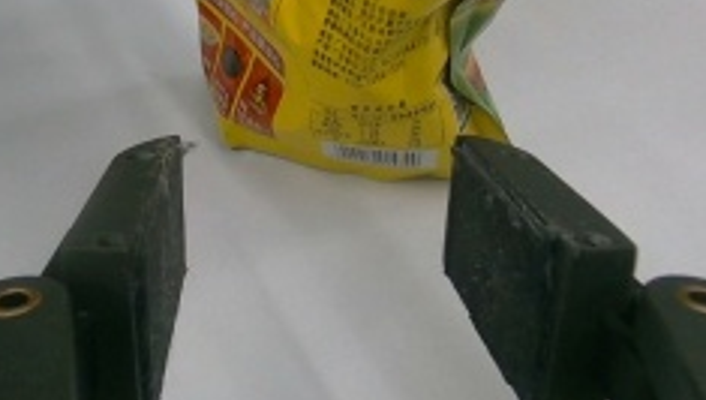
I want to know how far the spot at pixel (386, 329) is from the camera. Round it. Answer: Close to 18 cm.
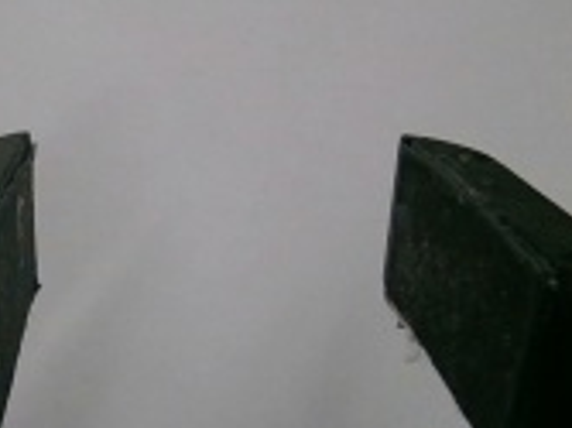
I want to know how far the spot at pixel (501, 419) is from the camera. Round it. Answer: Close to 8 cm.
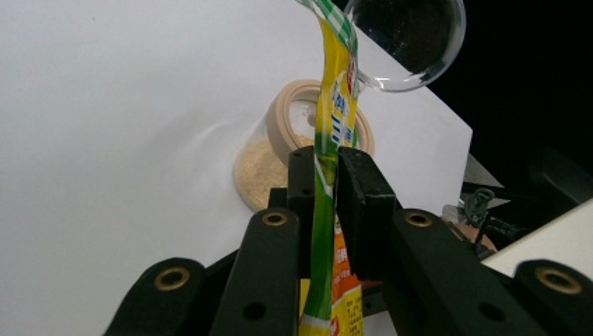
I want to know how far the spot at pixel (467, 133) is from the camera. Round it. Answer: Close to 47 cm.
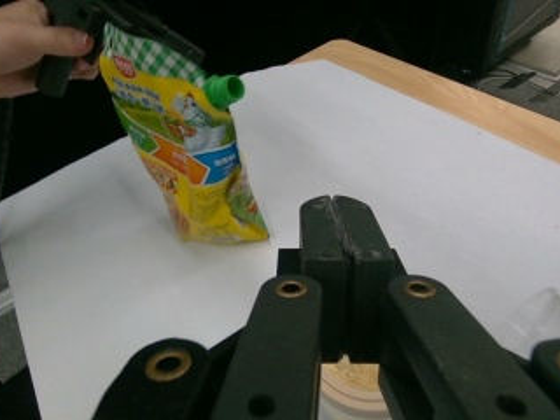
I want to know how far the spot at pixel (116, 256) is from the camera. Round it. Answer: Close to 40 cm.
